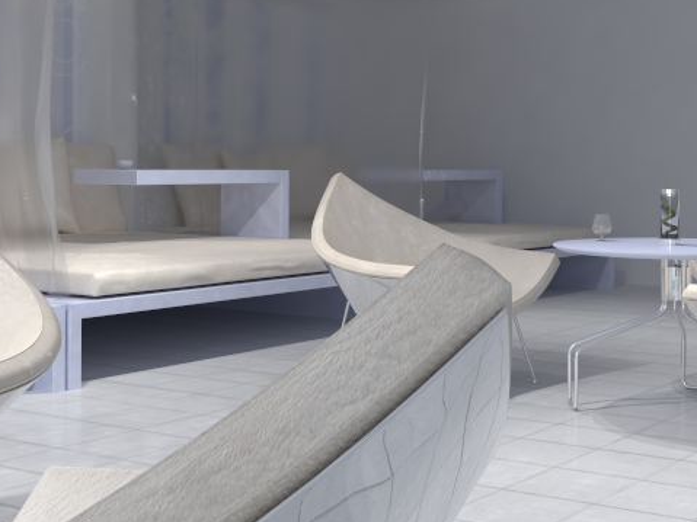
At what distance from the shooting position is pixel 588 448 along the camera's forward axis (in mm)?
3623

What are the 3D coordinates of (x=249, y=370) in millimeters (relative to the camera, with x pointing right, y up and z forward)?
(-373, -413, 5016)

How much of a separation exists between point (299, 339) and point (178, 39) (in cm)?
222

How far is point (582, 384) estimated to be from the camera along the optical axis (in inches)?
183

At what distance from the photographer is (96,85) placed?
7432 mm

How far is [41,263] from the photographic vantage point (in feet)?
15.3

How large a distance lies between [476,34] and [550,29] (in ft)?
1.95

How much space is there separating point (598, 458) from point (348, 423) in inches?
116

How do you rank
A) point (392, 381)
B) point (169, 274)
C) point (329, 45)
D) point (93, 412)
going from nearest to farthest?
1. point (392, 381)
2. point (93, 412)
3. point (169, 274)
4. point (329, 45)

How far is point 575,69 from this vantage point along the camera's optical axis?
8580 millimetres

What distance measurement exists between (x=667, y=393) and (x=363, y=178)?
250 cm

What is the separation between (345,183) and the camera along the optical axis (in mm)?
4807

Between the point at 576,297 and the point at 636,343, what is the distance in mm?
1948

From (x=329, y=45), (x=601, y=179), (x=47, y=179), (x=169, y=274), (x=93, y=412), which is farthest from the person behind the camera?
(x=601, y=179)

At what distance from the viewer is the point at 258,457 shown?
2.11 feet

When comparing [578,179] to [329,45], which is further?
[578,179]

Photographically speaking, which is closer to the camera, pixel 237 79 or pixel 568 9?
pixel 237 79

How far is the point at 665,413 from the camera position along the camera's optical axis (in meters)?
4.11

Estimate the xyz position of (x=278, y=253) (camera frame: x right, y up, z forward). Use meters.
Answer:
(-0.30, 0.03, 5.60)

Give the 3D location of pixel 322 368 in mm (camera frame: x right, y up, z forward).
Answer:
(-13, -55, 676)

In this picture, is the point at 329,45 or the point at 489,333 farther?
the point at 329,45

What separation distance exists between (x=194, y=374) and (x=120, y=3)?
317 cm

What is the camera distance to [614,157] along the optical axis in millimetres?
8446
